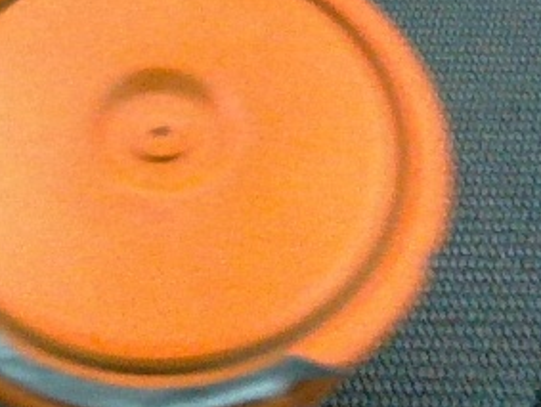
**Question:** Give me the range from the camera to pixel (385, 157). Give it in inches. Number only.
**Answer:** 2.4

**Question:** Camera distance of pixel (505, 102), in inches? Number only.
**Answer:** 6.4

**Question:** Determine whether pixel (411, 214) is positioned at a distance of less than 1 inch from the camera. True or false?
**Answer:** false

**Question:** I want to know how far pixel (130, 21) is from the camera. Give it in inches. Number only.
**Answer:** 2.5

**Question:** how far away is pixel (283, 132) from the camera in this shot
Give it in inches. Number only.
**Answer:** 2.4

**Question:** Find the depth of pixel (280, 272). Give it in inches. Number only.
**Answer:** 2.4

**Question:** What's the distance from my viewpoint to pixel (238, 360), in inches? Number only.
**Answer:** 2.4

